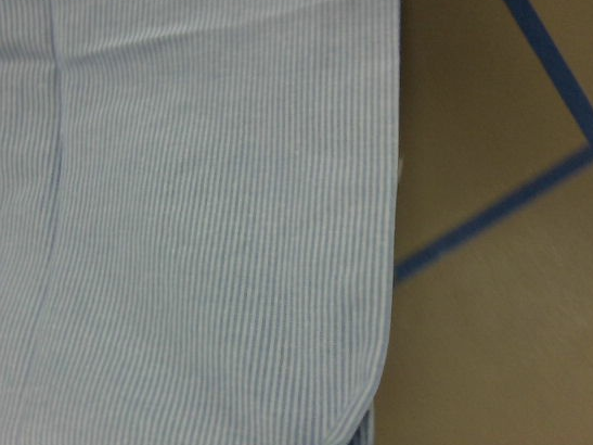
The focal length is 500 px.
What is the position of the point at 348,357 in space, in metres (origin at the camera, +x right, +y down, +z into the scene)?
(0.019, 0.050, 0.186)

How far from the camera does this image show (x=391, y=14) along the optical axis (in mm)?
230

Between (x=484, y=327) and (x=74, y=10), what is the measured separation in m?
0.264

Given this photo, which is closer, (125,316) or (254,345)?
(254,345)

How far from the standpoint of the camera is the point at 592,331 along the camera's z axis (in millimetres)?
268

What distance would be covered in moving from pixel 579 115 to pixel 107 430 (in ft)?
0.865

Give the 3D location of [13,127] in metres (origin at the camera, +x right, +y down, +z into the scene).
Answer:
(-0.147, -0.049, 0.255)

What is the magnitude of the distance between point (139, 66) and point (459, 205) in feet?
0.580

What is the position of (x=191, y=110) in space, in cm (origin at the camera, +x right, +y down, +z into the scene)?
(-5.3, -5.6, 24.9)

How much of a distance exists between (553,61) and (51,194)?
10.28 inches

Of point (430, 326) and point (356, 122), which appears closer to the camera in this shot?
point (356, 122)

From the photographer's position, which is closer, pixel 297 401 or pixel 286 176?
pixel 297 401

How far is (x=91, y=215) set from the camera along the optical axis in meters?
0.253

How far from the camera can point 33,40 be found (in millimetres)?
244

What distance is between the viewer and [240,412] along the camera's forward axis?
19.1 centimetres

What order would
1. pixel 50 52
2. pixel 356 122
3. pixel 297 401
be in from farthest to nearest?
1. pixel 50 52
2. pixel 356 122
3. pixel 297 401

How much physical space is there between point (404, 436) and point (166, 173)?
0.190 metres

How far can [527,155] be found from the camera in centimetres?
25.3

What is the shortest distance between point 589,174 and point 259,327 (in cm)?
18.1

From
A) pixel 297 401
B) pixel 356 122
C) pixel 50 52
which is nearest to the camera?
pixel 297 401

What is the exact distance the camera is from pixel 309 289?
204 mm

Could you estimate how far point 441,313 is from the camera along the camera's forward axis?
0.267 m

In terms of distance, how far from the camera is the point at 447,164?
0.254 m
